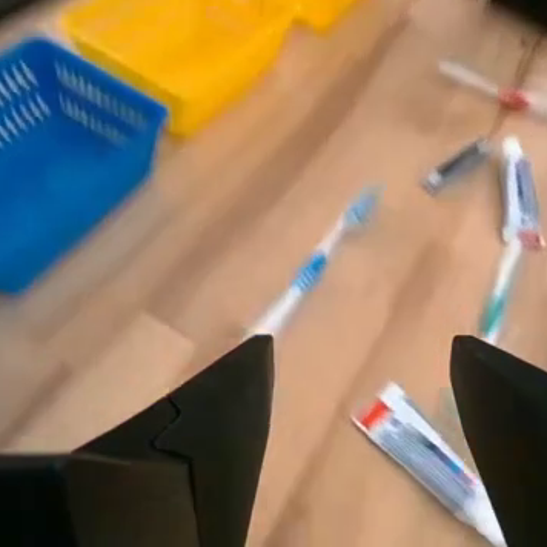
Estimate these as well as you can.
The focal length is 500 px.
Depth reading at the white-and-blue toothbrush near (x=315, y=271)? Reply in plain English.
Roughly 33.7 centimeters from the viewpoint.
How far left/right must the TCP travel to sit in line with the white-and-blue toothbrush near (x=315, y=271)? Reply in plain English.
Looks like 1.4 centimeters to the left.
